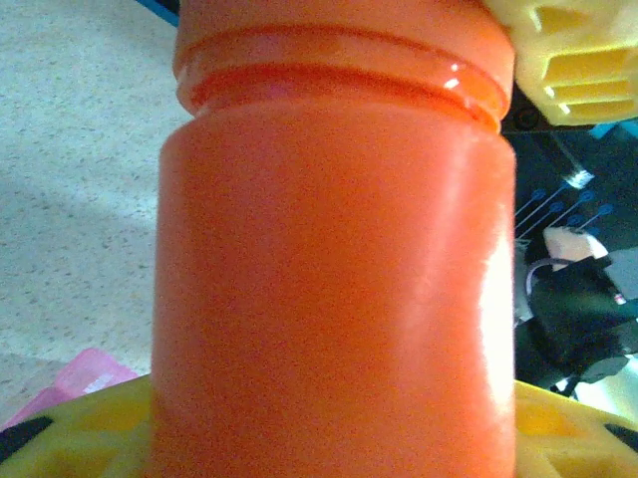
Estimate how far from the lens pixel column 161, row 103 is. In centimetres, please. 45.1 cm.
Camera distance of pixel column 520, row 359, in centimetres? 37.4 cm.
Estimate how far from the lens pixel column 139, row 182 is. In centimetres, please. 35.4 cm.
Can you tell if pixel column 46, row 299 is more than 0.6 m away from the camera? No.
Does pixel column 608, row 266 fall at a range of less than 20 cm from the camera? No.
